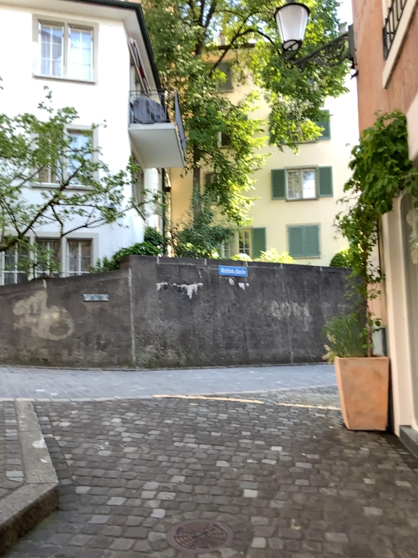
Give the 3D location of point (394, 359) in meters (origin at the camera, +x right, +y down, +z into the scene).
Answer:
(1.53, 0.68, 3.84)

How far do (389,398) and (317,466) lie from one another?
1391 mm

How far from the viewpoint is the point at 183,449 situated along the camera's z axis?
3234 millimetres

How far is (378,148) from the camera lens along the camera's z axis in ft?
10.7

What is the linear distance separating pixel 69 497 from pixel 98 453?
62cm

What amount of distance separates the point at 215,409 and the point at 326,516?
7.11ft

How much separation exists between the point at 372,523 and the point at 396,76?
2.84m

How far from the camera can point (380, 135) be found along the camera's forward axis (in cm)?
324

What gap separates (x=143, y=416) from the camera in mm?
4016

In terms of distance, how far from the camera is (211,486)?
2.63 metres

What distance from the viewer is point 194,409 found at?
14.2 feet

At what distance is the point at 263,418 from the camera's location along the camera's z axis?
13.5 feet

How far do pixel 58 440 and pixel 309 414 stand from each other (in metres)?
2.28

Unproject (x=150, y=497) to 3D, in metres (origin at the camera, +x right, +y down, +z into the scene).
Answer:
(-0.32, 1.19, 2.50)

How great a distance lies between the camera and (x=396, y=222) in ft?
12.3

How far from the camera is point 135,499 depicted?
2480mm

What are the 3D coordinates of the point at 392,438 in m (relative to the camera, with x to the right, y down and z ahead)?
(1.47, 1.29, 3.73)
